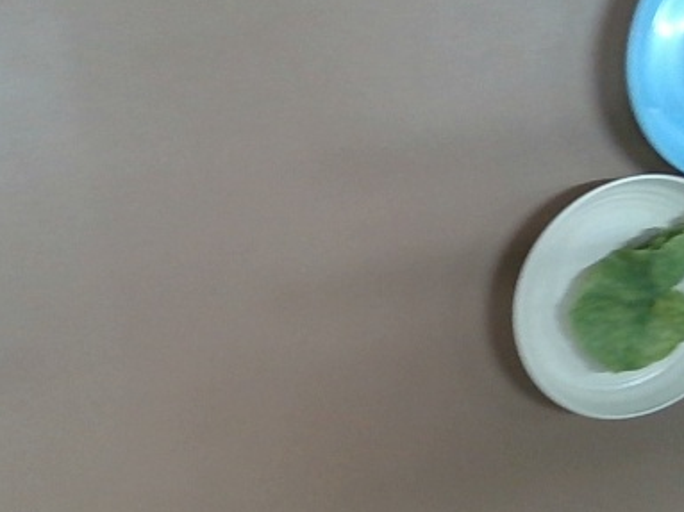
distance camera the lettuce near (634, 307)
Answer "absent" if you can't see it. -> 56.6 cm
